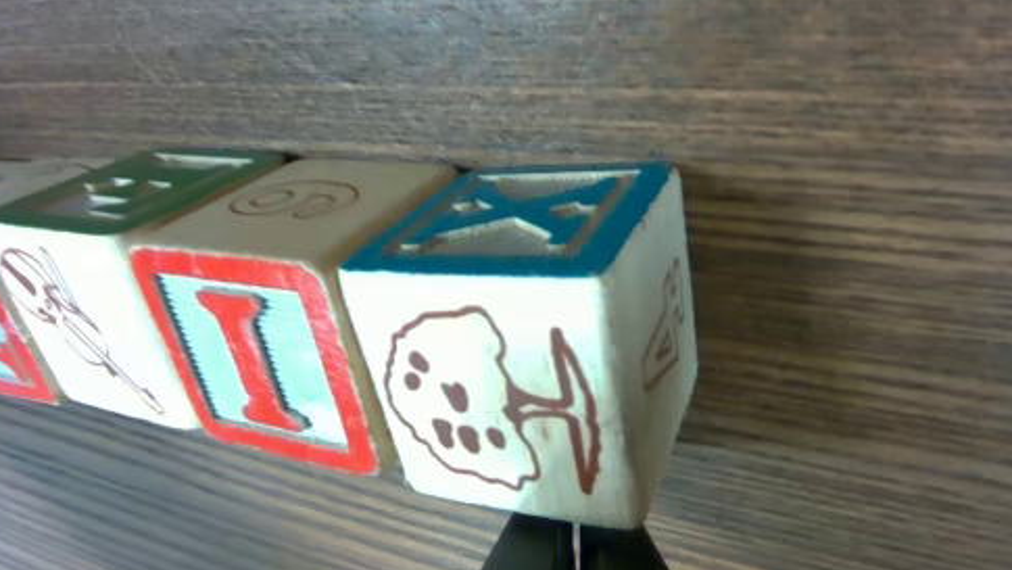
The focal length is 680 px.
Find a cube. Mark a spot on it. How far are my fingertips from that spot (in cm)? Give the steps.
Where the fingertips would meet: pixel (574, 499), depth ≈ 9.5 cm
Cube: pixel (520, 303), depth ≈ 6.2 cm
Forward = object depth - fingertip depth = 6.2 - 9.5 = -3.3 cm
Right of the fingertips ≈ -0.5 cm
Down from the fingertips ≈ -3.0 cm
Distance = √(forward² + right² + down²) = √((-3.3)² + (-0.5)² + (-3.0)²) = 4.5 cm
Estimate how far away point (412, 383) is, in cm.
7.0
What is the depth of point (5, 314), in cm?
9.4
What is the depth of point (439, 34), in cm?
8.4
